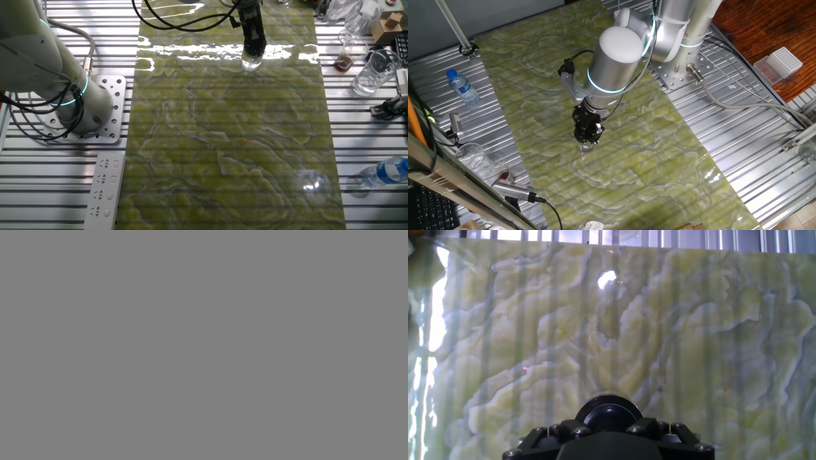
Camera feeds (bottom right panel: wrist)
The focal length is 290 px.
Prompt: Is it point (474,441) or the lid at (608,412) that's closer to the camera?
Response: lid at (608,412)

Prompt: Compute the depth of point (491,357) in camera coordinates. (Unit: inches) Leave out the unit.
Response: 14.1

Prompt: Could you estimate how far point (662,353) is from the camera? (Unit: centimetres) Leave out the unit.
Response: 37.0

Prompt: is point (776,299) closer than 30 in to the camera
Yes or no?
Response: yes

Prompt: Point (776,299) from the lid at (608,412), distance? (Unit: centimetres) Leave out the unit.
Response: 29.7

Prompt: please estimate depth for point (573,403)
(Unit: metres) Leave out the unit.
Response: 0.357

